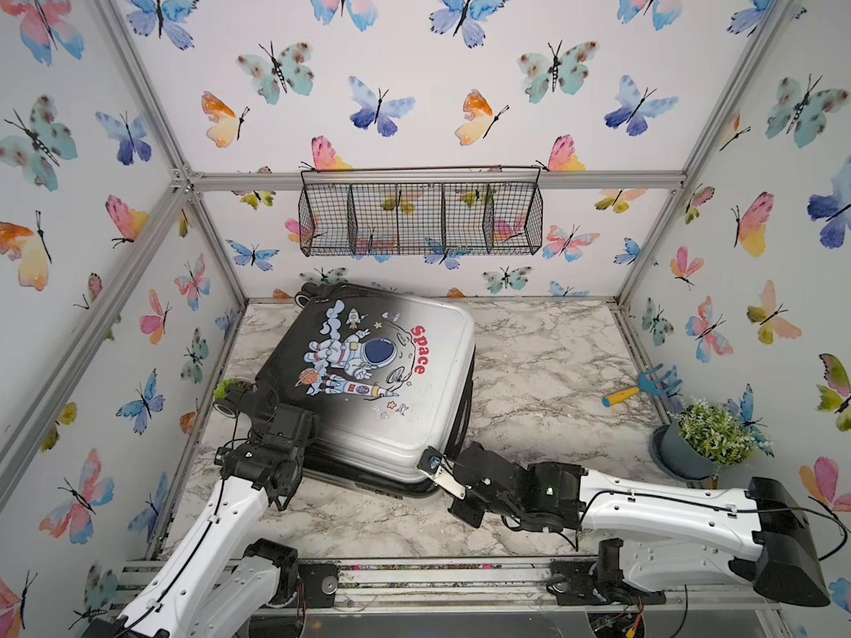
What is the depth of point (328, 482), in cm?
85.2
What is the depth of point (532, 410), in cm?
99.5
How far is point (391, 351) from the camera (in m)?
0.82
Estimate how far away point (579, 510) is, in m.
0.50
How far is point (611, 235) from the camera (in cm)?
110.0
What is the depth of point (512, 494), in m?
0.54
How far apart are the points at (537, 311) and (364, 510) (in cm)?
74.6
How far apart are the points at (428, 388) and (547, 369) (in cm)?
45.6
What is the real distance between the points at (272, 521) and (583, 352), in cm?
88.3
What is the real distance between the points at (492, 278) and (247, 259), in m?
0.73
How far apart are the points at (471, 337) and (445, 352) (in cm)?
7.0
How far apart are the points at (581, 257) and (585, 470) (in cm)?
79.7
